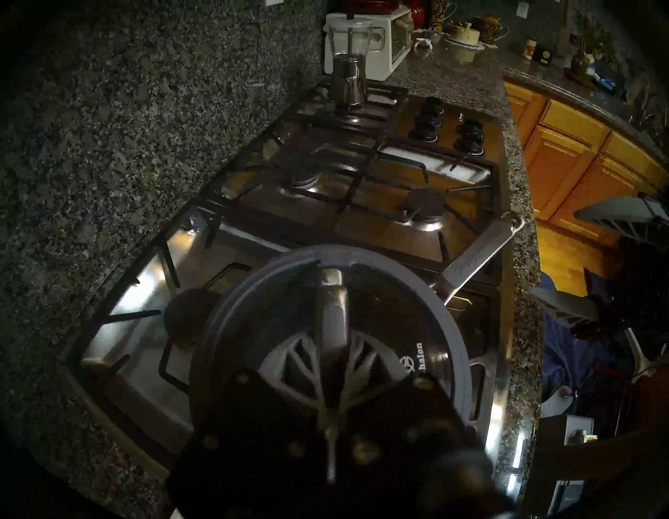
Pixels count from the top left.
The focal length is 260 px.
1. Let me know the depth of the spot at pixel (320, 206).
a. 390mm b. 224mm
a
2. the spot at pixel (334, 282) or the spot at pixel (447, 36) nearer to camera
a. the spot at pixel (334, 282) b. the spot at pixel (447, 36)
a
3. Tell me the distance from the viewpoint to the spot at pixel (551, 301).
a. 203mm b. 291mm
a
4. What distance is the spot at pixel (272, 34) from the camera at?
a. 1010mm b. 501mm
b
